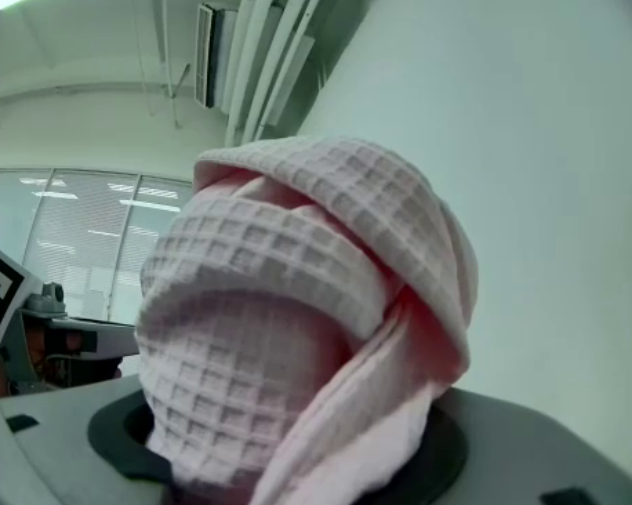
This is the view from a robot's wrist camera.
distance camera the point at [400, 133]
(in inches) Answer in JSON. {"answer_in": 24}
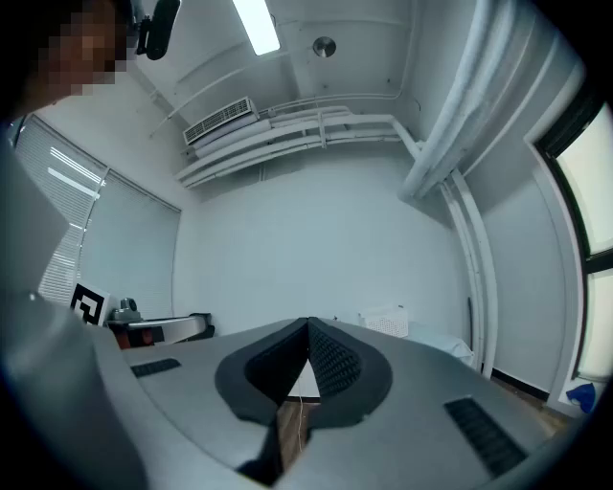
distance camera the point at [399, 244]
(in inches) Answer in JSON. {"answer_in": 52}
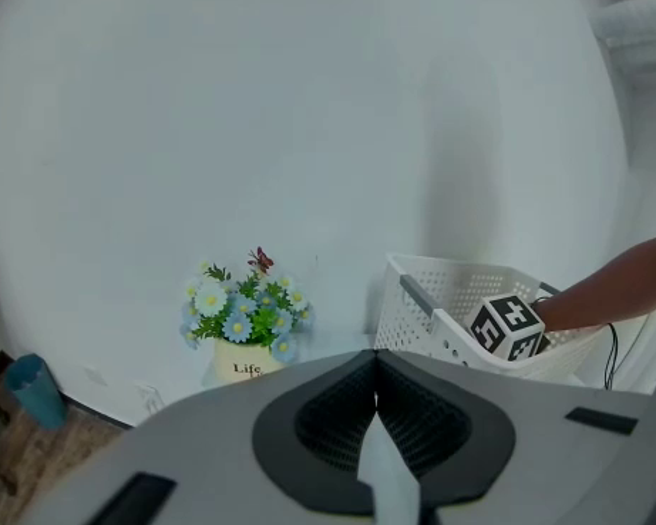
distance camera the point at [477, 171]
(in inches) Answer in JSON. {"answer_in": 15}
